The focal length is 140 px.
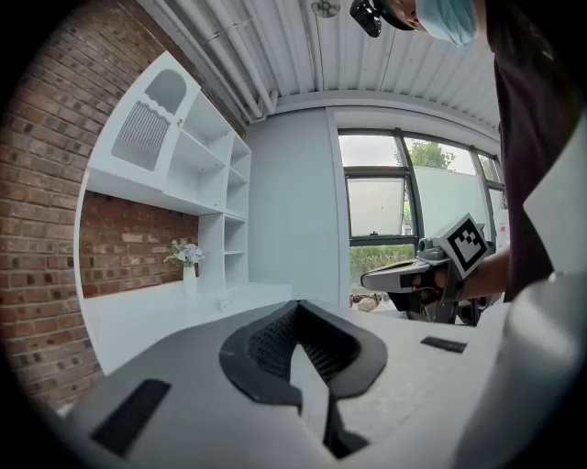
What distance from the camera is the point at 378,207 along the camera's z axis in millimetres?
1632

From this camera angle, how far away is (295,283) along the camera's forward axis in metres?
1.31

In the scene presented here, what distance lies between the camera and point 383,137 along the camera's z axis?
1565 mm

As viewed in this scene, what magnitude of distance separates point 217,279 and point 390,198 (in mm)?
2081

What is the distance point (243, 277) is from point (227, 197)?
2.288 feet

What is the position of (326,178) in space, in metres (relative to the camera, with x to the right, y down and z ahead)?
(0.313, -0.566, 1.332)

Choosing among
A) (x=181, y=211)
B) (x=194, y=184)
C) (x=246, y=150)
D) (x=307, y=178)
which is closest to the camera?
(x=181, y=211)

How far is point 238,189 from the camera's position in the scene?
44.02 inches

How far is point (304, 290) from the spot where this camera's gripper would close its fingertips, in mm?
1288

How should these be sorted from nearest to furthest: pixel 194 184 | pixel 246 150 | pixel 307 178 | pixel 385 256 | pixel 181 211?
pixel 181 211 < pixel 194 184 < pixel 246 150 < pixel 307 178 < pixel 385 256

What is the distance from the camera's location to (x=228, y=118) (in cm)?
119.6

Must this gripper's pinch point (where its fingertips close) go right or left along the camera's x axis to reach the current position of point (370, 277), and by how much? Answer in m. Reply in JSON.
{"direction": "right", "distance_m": 0.100}

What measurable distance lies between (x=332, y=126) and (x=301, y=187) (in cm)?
86.3

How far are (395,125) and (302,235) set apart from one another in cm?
207.4

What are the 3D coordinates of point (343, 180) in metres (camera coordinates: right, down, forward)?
(0.485, -0.533, 1.301)

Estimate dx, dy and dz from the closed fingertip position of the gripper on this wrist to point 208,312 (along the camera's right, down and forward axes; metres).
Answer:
(-0.400, 0.306, 0.410)

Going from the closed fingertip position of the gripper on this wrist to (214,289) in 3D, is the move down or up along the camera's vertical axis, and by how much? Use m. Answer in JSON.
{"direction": "down", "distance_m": 0.309}

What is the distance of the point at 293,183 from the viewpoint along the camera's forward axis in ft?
4.53

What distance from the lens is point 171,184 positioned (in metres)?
0.65

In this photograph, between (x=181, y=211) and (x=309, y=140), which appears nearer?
(x=181, y=211)

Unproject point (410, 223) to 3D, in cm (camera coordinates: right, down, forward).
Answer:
(152.5, -14.3, 152.5)

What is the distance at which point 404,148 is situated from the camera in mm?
1410

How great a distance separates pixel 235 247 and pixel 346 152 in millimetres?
1785

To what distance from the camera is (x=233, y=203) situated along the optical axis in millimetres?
1114

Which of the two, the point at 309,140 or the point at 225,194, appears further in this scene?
the point at 309,140

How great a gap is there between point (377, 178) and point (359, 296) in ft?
4.87

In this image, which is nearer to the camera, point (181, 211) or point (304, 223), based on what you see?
point (181, 211)
